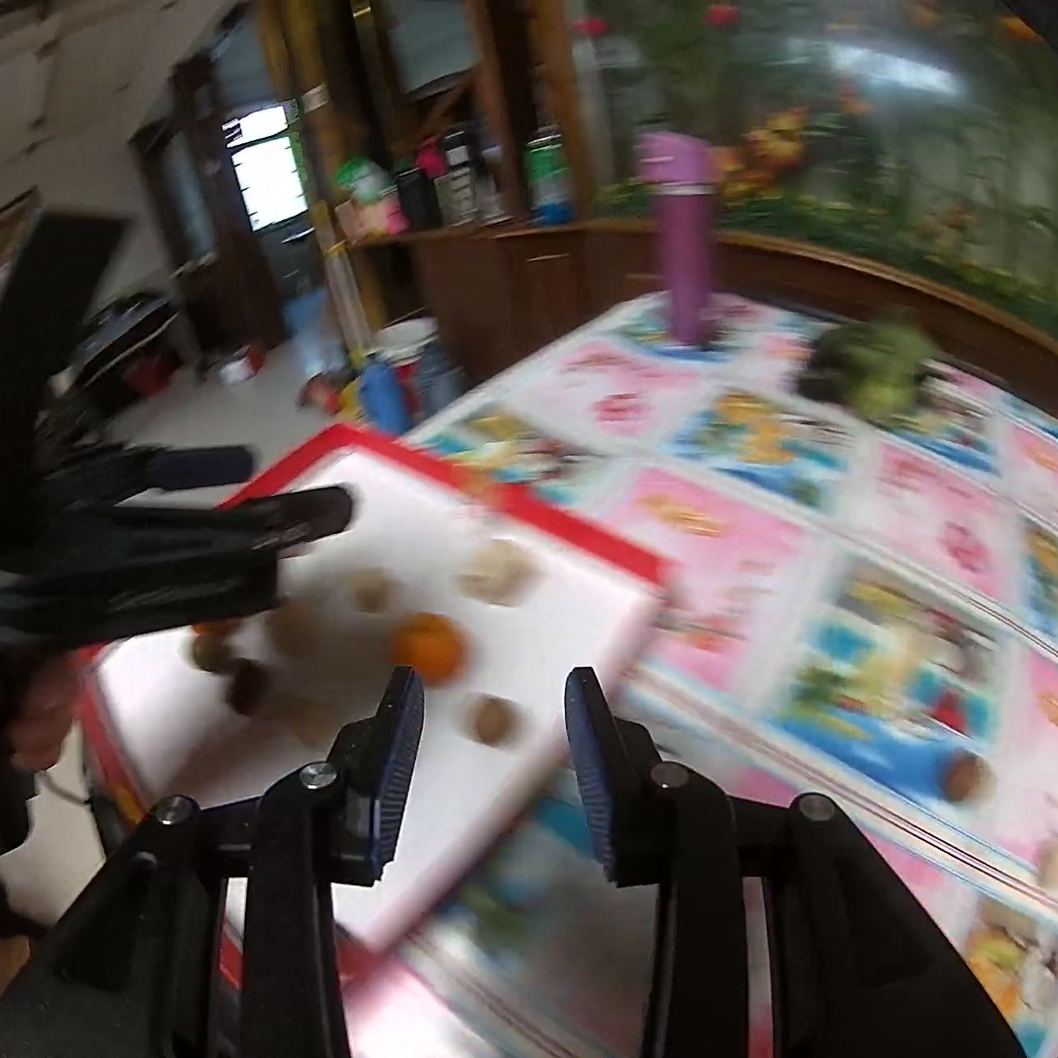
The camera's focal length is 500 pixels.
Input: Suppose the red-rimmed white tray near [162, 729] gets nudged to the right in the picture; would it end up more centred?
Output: Yes.
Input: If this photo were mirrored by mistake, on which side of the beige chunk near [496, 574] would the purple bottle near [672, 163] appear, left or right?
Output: Left.
